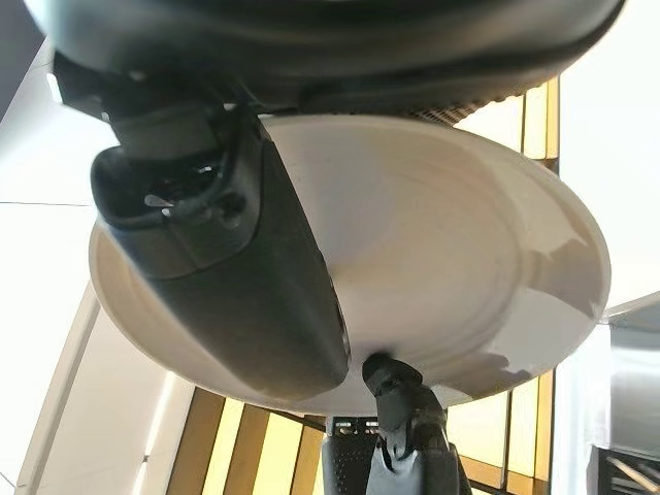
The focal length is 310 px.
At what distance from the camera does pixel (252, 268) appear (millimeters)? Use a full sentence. From where the picture was taken, pixel (252, 268) is about 62 mm away.
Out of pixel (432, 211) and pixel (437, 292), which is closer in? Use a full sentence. Of pixel (432, 211) and pixel (437, 292), the camera is closer to pixel (432, 211).
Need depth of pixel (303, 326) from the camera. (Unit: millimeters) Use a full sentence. Looking through the camera, pixel (303, 326) is about 75 mm away.
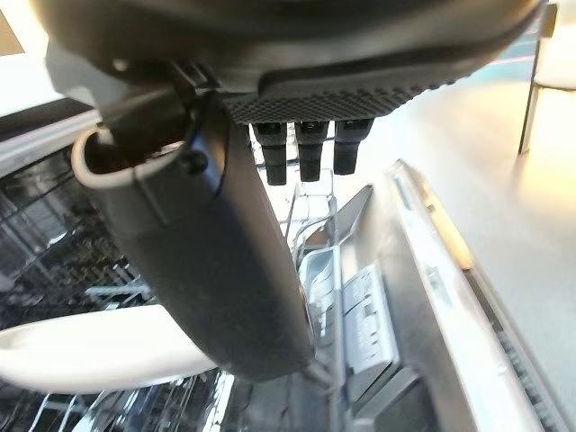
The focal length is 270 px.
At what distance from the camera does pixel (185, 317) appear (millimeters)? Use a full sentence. From where the picture was taken, pixel (185, 317) is about 67 mm away.
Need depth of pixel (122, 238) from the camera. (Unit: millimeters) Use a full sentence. Looking through the camera, pixel (122, 238) is about 56 mm away.
